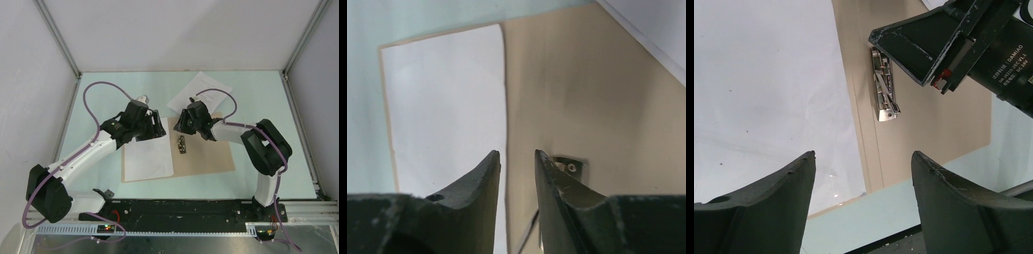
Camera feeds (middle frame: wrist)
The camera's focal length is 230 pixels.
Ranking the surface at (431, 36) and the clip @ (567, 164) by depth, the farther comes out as the surface at (431, 36).
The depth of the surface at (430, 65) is 243mm.
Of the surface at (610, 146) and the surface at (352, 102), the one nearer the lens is the surface at (610, 146).
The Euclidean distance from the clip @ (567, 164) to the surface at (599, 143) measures 30mm.
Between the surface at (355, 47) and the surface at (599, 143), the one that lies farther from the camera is the surface at (355, 47).
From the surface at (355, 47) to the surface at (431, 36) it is 187mm.
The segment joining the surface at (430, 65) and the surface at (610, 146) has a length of 199mm.
